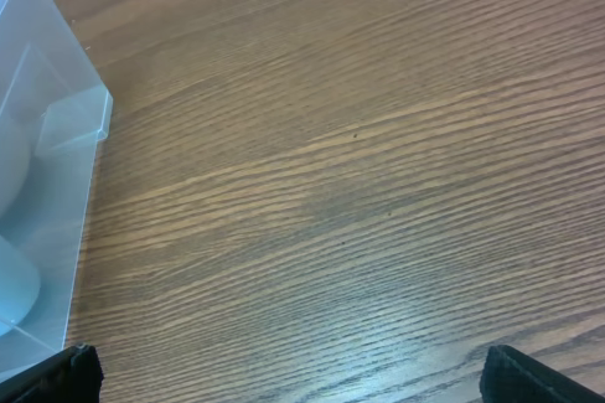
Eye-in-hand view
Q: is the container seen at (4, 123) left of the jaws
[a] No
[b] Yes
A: b
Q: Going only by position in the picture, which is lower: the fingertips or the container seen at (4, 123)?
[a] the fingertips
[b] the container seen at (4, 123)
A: a
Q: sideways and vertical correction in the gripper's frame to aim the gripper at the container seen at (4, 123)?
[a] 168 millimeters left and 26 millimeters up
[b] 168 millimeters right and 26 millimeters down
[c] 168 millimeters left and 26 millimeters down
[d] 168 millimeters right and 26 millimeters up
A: a
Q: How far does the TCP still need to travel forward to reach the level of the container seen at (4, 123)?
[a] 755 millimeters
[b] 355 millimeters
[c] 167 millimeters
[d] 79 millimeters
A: c
